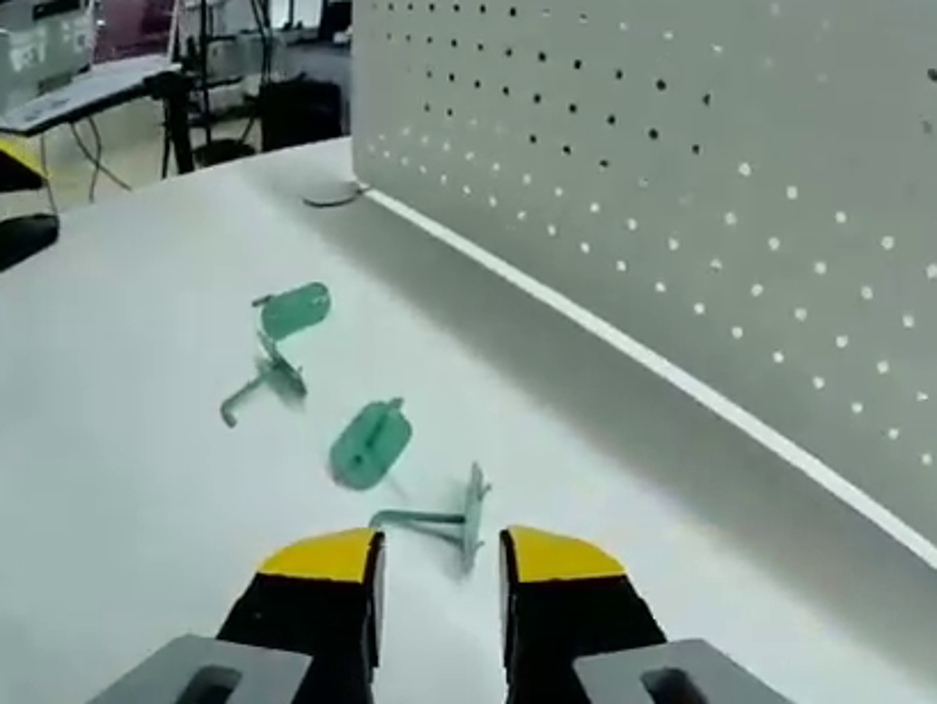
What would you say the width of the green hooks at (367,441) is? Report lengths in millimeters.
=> About 27 millimeters.
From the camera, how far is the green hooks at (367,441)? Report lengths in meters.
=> That's 0.202 meters.
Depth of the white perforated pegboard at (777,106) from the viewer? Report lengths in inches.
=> Approximately 6.2 inches.
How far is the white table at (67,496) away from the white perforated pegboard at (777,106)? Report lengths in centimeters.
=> Around 36.0 centimeters.
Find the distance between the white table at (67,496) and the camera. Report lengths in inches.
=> Roughly 6.3 inches from the viewpoint.
